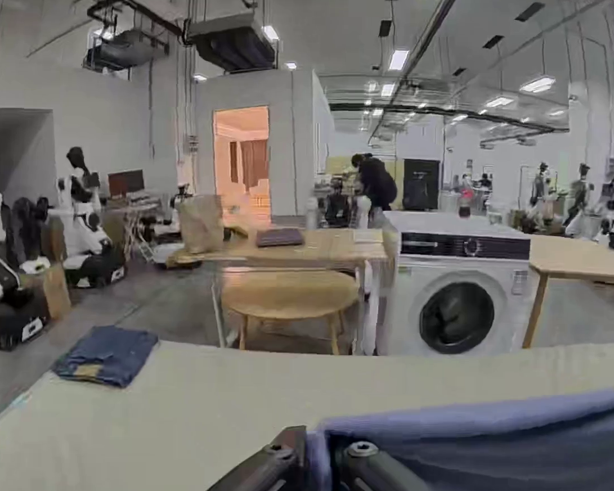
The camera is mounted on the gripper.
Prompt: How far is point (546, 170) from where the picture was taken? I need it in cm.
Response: I'd say 503.5 cm.

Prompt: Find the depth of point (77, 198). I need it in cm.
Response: It's roughly 287.5 cm from the lens.

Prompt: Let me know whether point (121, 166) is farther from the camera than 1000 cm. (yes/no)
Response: No

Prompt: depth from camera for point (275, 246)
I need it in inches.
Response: It's roughly 57.5 in from the lens.

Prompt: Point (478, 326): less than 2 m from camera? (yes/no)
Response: Yes

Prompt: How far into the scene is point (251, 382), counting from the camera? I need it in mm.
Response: About 736 mm.

